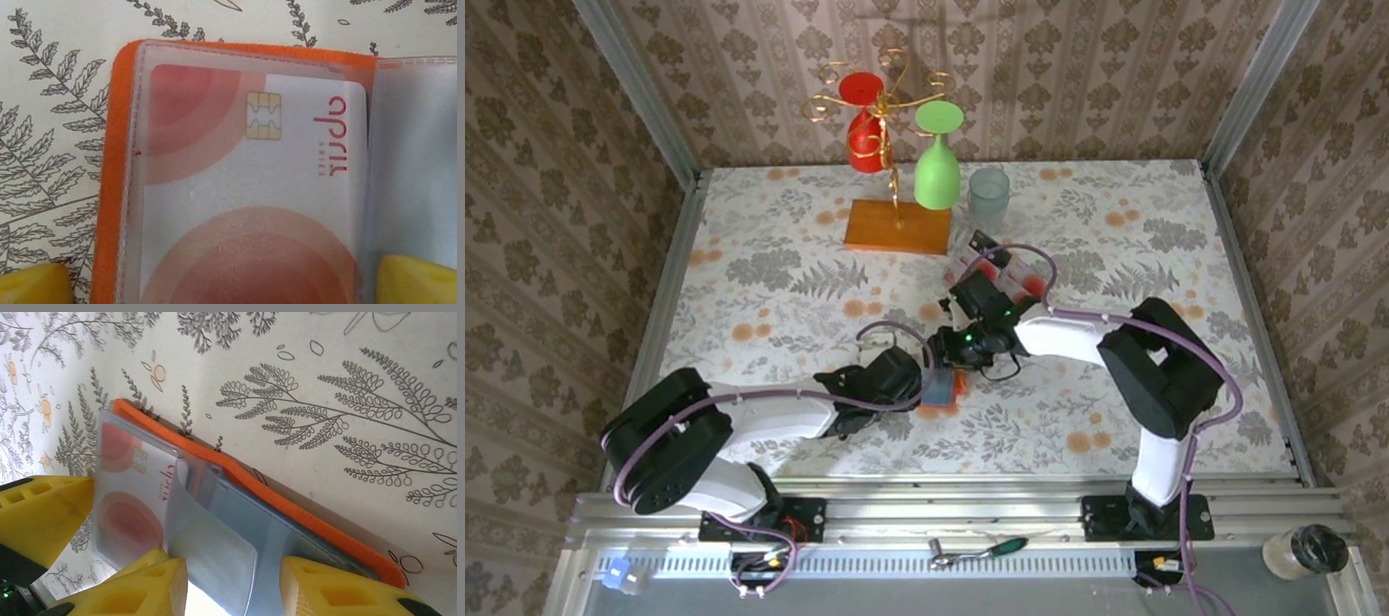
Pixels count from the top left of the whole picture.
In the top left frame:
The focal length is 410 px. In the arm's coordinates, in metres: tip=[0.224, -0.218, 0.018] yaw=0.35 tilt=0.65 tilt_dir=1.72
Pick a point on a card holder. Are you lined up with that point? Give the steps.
Card holder: pixel (104, 193)
Going straight down, the gripper lands at: (222, 280)
Error right in the picture ~ -0.027 m
Error up in the picture ~ 0.019 m
Picture right, in the arm's axes = (cos(yaw), sin(yaw)) = (cos(0.35), sin(0.35)) = (0.939, 0.343)
Picture up, in the arm's axes = (-sin(yaw), cos(yaw)) = (-0.343, 0.939)
Move = error right * picture right + error up * picture up = -0.027 * (0.939, 0.343) + 0.019 * (-0.343, 0.939) = (-0.032, 0.009) m
Goal = tip + move = (0.224, -0.218) + (-0.032, 0.009) = (0.192, -0.209) m
Distance to move = sqrt((-0.032)**2 + 0.009**2) = 0.033 m
Lined up (within 0.02 m)? 0.033 >= 0.02, so no
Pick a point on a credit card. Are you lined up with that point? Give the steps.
Credit card: pixel (243, 193)
Going straight down, the gripper lands at: (222, 280)
Error right in the picture ~ 0.004 m
Error up in the picture ~ 0.019 m
Picture right, in the arm's axes = (cos(yaw), sin(yaw)) = (cos(0.35), sin(0.35)) = (0.939, 0.343)
Picture up, in the arm's axes = (-sin(yaw), cos(yaw)) = (-0.343, 0.939)
Move = error right * picture right + error up * picture up = 0.004 * (0.939, 0.343) + 0.019 * (-0.343, 0.939) = (-0.003, 0.019) m
Goal = tip + move = (0.224, -0.218) + (-0.003, 0.019) = (0.221, -0.199) m
Distance to move = sqrt((-0.003)**2 + 0.019**2) = 0.019 m
Lined up (within 0.02 m)? 0.019 < 0.02, so yes
